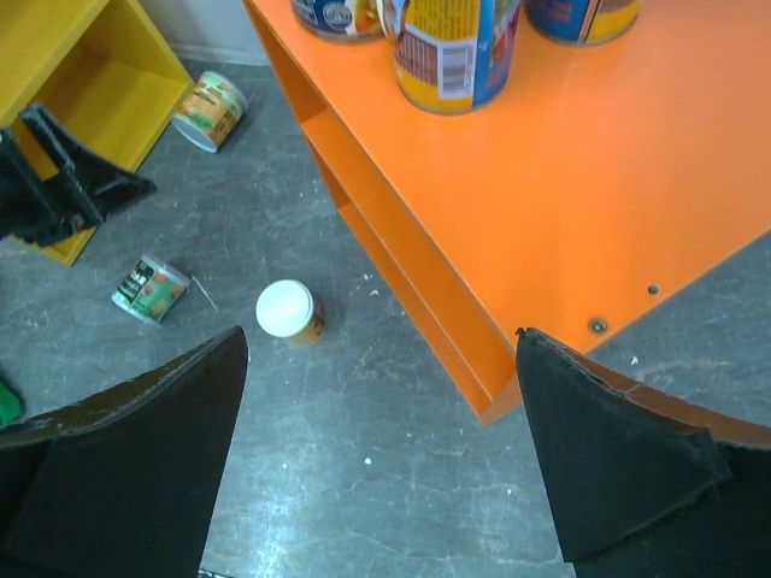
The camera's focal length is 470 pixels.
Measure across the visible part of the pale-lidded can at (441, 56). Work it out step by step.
Physical size ≈ 6.1 cm
Endpoints: (393, 56), (511, 56)
Size in pixels = 511 - 393 = 118 px
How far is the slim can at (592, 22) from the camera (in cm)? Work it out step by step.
Physical size ≈ 5.4 cm
Endpoints: (531, 22), (633, 22)
Size in pixels = 633 - 531 = 102 px
Distance from the camera = focal length · physical size / size in pixels = 470 · 5.4 / 102 = 24.9 cm
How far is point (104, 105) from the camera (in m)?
0.749
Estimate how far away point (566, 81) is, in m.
0.260
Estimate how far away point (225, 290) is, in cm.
62.8
